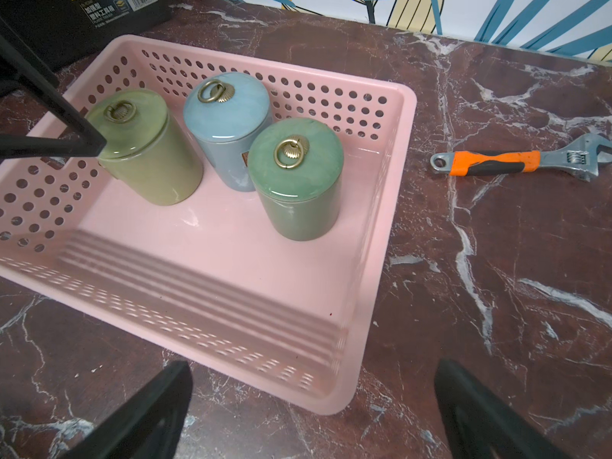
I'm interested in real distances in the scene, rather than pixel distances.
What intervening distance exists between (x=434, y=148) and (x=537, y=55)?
8.84 inches

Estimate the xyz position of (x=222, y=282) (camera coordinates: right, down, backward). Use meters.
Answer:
(-0.084, 0.050, -0.265)

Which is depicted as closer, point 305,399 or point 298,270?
point 305,399

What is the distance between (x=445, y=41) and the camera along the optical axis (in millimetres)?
378

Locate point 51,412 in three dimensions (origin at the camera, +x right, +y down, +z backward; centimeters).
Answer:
(-22.5, 15.1, -23.5)

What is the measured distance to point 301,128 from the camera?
215mm

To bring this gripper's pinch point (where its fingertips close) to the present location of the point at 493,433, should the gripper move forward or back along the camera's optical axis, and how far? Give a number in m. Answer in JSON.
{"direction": "back", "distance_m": 0.030}

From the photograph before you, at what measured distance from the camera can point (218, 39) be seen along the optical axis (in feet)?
1.38

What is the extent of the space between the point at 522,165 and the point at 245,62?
317 mm

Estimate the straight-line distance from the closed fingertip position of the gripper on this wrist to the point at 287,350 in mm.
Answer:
152

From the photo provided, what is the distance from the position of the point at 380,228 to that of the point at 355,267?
7.7cm

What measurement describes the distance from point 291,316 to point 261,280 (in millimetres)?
45

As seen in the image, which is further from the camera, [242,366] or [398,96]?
[398,96]

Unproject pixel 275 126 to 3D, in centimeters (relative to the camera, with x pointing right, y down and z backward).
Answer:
(-2.6, -8.3, -22.2)

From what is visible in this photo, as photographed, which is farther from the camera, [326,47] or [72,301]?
[326,47]

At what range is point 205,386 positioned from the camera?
0.23 meters

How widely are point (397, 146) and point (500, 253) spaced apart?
15.4 cm

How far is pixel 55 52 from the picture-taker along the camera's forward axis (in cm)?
39.7

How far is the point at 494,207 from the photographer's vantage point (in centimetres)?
27.5

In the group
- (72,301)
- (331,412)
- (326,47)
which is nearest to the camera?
(331,412)

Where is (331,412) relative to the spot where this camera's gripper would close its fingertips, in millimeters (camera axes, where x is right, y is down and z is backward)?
(12, 47, -51)

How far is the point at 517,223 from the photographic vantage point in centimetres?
26.6

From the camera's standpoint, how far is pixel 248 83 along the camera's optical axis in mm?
241

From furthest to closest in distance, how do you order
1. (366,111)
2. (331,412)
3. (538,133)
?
(538,133)
(366,111)
(331,412)

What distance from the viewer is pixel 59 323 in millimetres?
264

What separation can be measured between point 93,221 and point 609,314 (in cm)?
53.2

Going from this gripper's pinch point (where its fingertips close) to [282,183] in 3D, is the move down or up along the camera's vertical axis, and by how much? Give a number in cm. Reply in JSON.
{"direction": "up", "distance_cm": 8.3}
